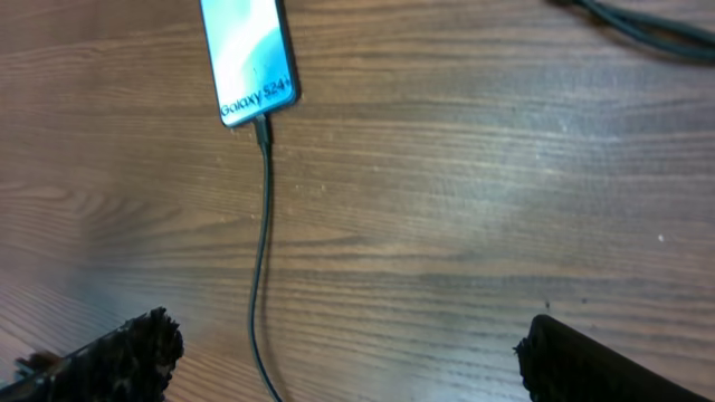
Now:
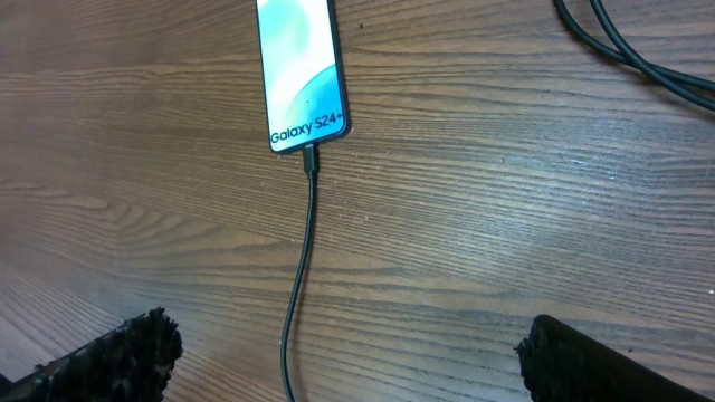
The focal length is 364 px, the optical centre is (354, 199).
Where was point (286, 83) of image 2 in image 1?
[231, 50]
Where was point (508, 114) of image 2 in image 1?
[459, 68]
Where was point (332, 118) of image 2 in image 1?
[280, 85]
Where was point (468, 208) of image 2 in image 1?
[423, 170]
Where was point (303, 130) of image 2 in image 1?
[252, 99]
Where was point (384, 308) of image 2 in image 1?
[347, 278]
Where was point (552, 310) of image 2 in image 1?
[510, 270]
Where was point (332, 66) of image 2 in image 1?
[276, 29]
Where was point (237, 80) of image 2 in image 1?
[183, 52]
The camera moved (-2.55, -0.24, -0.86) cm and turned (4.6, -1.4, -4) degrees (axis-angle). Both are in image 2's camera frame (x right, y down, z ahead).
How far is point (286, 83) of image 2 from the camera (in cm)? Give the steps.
In image 1: (231, 50)
Lens distortion: small
With the camera's turn undone = (231, 50) rotated by (-4.6, 1.4, 4) degrees = (254, 77)
Disparity in x = 254 − 286 = -32 px
Pixels from centre = 254 − 354 = -100 px
Depth = (focal length × move right − pixels from centre × move ahead) ÷ disparity = (364 × (-2.55) − (-100) × (-0.86)) ÷ (-32) = (-928.2 − 86) ÷ (-32) = -1014.2 ÷ (-32) = 31.7 cm
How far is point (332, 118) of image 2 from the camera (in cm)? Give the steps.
In image 1: (280, 85)
Lens distortion: small
With the camera's turn undone = (280, 85) rotated by (-4.6, 1.4, 4) degrees = (298, 112)
Disparity in x = 298 − 332 = -34 px
Pixels from centre = 298 − 354 = -56 px
Depth = (focal length × move right − pixels from centre × move ahead) ÷ disparity = (364 × (-2.55) − (-56) × (-0.86)) ÷ (-34) = (-928.2 − 48.16) ÷ (-34) = -976.36 ÷ (-34) = 28.7 cm
